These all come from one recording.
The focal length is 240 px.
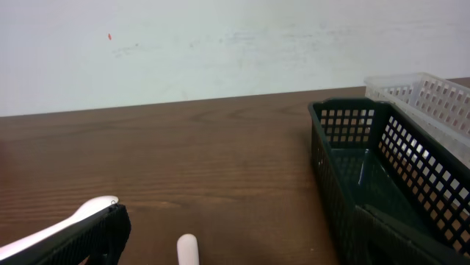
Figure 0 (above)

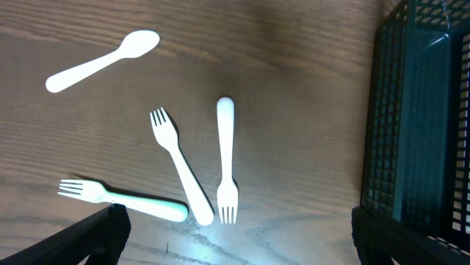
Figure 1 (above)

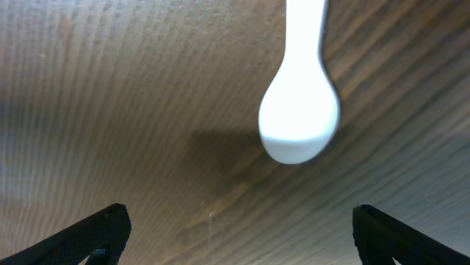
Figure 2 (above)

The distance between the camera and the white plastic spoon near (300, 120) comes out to 11.2 cm.
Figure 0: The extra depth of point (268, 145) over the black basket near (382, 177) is 8.6 cm.
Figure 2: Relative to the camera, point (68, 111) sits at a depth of 11.7 cm.
